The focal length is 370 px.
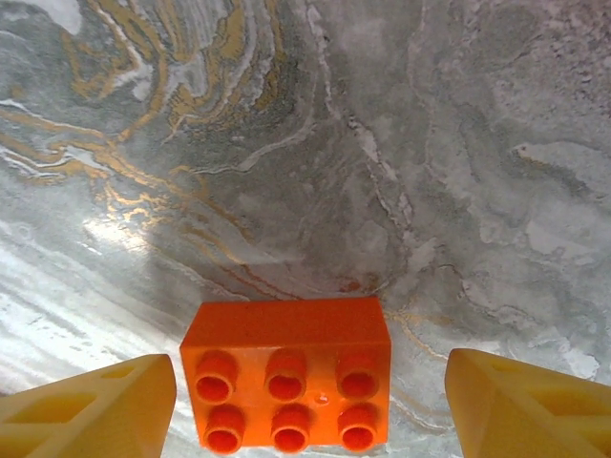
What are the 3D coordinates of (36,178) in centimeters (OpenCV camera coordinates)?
(-6.5, -1.2, 8.9)

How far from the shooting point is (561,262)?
0.310ft

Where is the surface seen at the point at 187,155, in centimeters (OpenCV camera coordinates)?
(-2.8, -1.7, 8.6)

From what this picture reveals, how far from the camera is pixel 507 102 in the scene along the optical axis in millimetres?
81

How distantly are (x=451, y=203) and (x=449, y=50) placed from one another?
34mm

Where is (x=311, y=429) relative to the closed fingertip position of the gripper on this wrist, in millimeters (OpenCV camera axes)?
(0, 14, -1)

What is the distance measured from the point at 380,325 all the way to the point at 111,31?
88 mm

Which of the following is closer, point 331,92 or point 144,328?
point 331,92

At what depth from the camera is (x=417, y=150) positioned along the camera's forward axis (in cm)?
8.5

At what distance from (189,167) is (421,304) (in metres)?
0.07

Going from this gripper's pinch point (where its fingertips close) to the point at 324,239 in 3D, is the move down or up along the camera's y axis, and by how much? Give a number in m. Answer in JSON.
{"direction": "up", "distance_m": 0.033}

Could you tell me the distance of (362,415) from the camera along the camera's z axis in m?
0.09

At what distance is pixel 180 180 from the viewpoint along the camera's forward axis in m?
0.09

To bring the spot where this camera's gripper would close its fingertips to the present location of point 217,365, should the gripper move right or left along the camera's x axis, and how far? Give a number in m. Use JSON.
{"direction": "left", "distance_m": 0.021}

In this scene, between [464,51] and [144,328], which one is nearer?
[464,51]

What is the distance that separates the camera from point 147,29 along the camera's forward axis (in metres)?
0.08

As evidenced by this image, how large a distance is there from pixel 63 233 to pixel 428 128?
0.09 m

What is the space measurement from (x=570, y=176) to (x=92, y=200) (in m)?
0.12

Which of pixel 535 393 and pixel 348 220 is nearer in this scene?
pixel 535 393

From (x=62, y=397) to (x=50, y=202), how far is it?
0.154 feet

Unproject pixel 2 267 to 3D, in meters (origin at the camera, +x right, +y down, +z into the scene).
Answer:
(-0.081, 0.010, 0.098)

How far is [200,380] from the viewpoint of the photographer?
0.09 m

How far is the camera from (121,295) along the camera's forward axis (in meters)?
0.10

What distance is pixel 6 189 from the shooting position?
0.09 m

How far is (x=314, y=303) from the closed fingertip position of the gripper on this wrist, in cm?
1.7
